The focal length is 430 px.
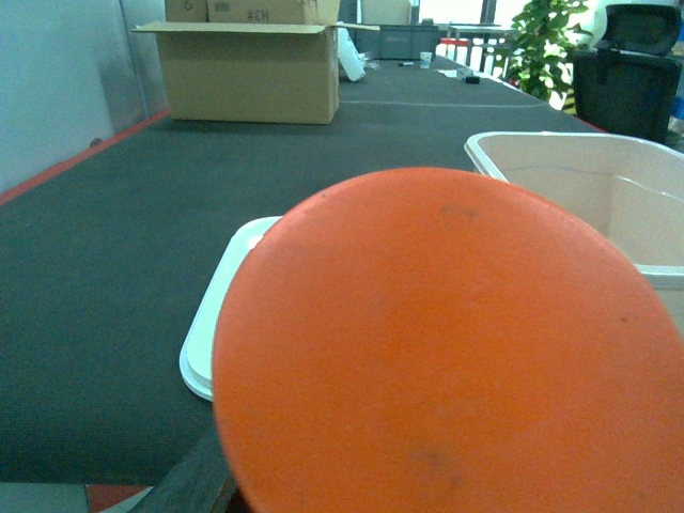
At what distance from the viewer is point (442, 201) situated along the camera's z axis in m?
0.08

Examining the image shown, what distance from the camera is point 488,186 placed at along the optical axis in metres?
0.08

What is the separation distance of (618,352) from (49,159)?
3.516 ft

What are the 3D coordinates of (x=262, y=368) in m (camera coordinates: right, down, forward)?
(-0.013, 0.015, 0.064)

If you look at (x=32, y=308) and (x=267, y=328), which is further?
(x=32, y=308)

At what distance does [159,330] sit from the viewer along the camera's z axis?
17.27 inches

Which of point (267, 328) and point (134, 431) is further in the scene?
point (134, 431)

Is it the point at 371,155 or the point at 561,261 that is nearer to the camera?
the point at 561,261

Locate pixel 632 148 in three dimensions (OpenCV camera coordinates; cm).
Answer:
(34.1, -14.3, 52.1)

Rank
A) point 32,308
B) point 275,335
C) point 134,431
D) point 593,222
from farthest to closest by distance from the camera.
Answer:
1. point 593,222
2. point 32,308
3. point 134,431
4. point 275,335

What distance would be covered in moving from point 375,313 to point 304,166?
865 mm

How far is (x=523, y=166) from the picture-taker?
546 mm

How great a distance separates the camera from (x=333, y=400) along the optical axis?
0.198 feet

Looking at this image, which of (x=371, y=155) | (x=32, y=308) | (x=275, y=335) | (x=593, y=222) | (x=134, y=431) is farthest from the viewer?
(x=371, y=155)

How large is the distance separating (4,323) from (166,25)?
0.91 meters

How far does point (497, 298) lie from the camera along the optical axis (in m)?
0.07

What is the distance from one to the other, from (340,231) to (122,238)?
2.052 ft

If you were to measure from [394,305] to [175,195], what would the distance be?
766 mm

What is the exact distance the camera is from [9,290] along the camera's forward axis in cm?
49.6

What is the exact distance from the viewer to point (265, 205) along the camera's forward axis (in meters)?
0.72

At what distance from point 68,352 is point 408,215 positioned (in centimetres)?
44.8

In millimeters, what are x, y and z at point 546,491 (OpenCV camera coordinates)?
(25, 28, 54)

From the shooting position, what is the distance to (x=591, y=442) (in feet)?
0.18
